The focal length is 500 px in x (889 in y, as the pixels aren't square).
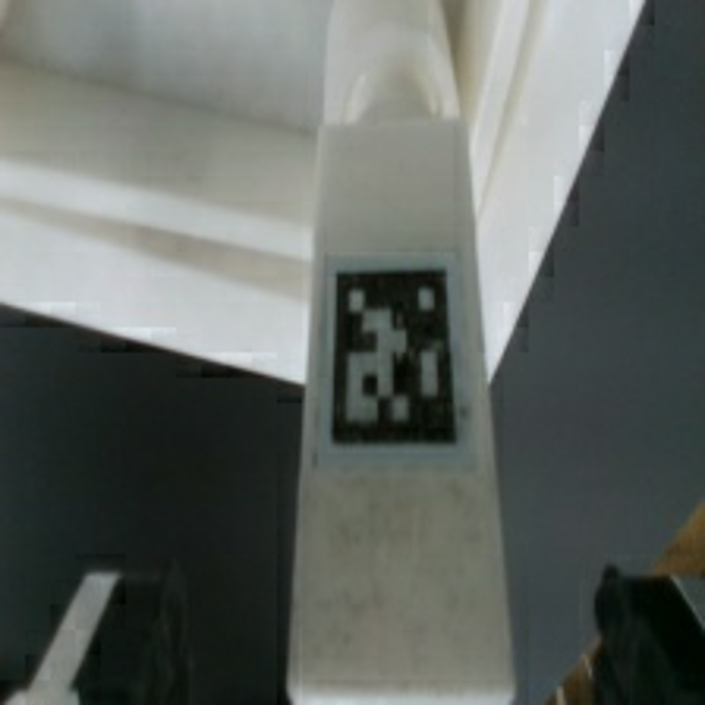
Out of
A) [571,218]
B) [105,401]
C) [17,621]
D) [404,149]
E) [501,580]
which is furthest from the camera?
[17,621]

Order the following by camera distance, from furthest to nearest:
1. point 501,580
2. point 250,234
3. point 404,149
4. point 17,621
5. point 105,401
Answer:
point 17,621 > point 105,401 > point 250,234 > point 404,149 > point 501,580

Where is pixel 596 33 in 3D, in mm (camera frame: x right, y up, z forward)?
(53, 40, 112)

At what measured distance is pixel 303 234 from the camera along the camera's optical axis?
0.441 feet

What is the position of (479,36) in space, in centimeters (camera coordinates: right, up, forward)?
(3.0, 4.3, 12.3)

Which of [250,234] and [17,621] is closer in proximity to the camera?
[250,234]

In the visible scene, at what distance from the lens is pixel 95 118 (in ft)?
0.446

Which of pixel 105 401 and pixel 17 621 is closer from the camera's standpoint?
pixel 105 401

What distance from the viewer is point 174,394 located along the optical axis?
0.201 metres

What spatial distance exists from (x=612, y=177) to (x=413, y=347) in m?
0.108

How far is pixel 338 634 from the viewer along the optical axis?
2.92 inches

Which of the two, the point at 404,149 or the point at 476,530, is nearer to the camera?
the point at 476,530

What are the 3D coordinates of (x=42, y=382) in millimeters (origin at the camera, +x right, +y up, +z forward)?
(-124, -8, 197)

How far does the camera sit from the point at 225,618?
28.0 centimetres

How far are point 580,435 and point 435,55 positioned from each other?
14.0cm

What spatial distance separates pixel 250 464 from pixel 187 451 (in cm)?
2.7

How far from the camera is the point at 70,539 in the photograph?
243 mm

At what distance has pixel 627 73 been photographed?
146mm

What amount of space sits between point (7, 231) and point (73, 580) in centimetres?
16.2

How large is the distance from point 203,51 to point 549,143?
94 millimetres

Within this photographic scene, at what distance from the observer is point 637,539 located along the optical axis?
0.251 m

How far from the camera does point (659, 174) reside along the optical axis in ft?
0.528
